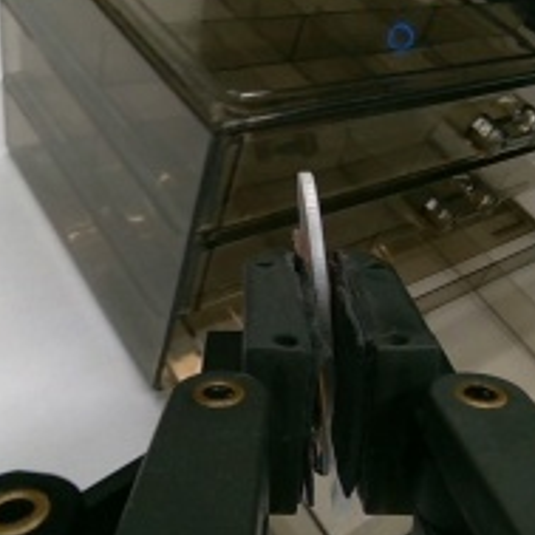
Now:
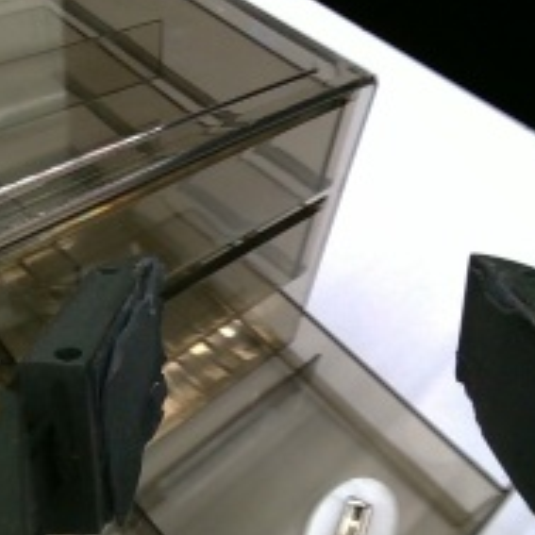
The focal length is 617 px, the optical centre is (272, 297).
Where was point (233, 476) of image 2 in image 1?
[519, 286]
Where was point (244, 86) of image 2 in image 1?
out of view
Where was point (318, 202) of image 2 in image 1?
out of view
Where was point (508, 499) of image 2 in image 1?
out of view
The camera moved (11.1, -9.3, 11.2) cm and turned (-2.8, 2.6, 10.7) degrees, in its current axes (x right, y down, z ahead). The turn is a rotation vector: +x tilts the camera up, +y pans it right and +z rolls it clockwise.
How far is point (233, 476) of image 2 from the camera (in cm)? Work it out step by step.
Match in image 1: (519, 286)
Lens distortion: small
Corrected for the turn = (519, 286) rotated by (2.8, -2.6, -10.7) degrees = (479, 214)
Shift in y = 214 - 476 = -262 px
Pixels from centre = 214 - 297 = -83 px
Depth = (focal length · move down - pixels from centre · move ahead) / shift = (617 · (-9.3) - (-83) · 11.2) / (-262) = (-5738.1 - (-929.6)) / (-262) = -4808.5 / (-262) = 18.4 cm
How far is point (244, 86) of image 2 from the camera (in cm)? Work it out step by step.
Match in image 1: out of view, so can't triangulate
Depth by eye ≈ 15.9 cm
